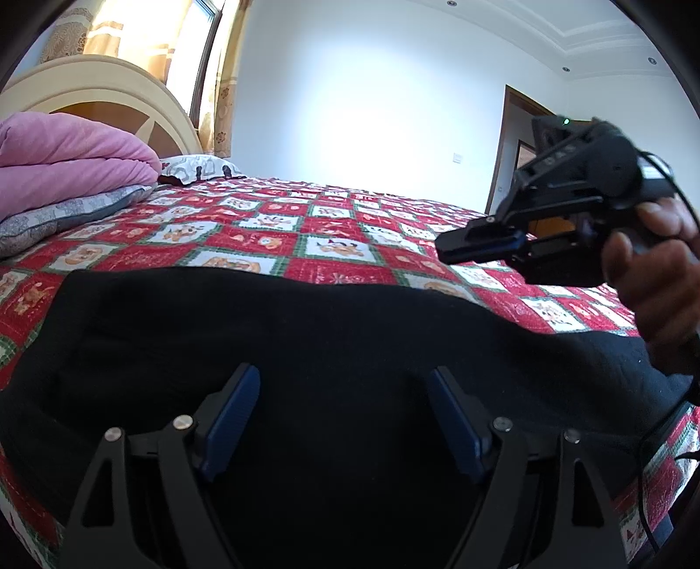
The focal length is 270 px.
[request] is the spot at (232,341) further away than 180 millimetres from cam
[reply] No
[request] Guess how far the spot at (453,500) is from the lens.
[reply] 70 millimetres
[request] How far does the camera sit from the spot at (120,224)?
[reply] 298 millimetres
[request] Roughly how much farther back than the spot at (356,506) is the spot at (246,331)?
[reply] 49 millimetres
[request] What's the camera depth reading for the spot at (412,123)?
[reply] 1915 millimetres
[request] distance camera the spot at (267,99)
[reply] 1687 millimetres
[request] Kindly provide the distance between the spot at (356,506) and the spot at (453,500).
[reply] 36 millimetres
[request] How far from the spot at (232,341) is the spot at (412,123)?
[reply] 2457 millimetres
